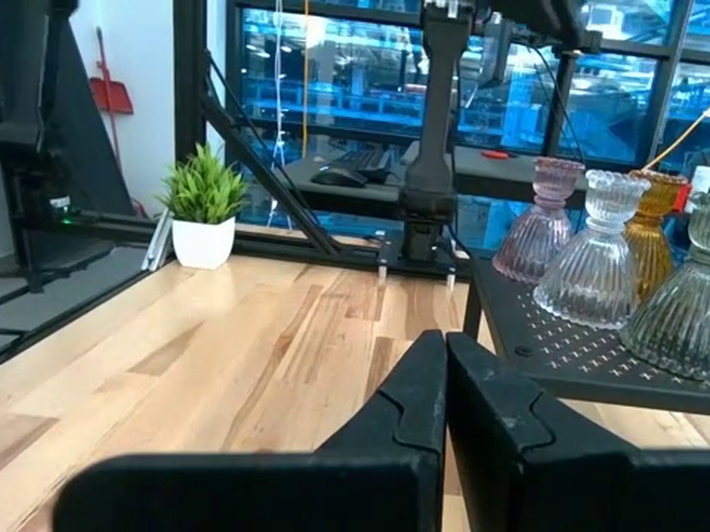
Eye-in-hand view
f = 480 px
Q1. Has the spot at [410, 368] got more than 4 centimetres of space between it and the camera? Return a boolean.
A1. true

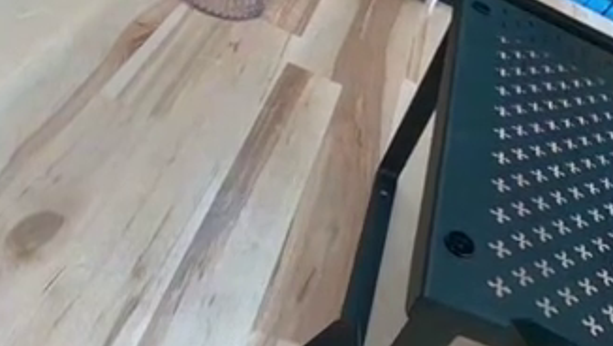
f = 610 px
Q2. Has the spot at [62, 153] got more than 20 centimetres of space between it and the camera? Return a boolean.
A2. true

